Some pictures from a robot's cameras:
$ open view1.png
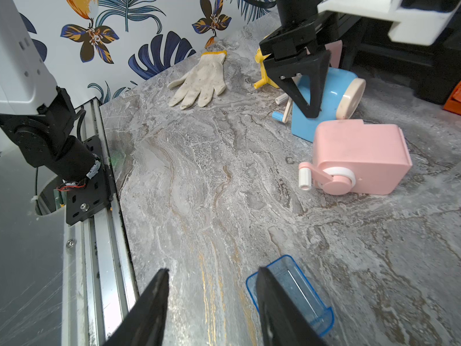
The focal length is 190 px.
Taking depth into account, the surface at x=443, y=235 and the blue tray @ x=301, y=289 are 14.1 cm apart.
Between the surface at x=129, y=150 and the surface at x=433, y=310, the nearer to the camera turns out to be the surface at x=433, y=310.
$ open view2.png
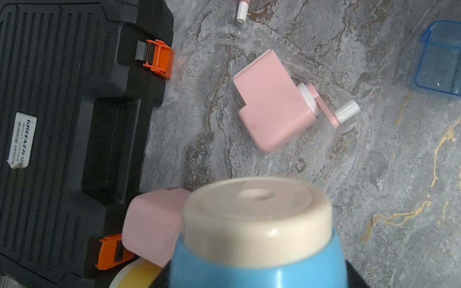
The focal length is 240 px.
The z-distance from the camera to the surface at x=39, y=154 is 33.1 cm.
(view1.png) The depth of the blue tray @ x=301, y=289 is 19.4 cm.
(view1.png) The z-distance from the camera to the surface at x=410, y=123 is 28.1 cm.
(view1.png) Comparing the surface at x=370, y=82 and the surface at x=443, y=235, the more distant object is the surface at x=370, y=82.
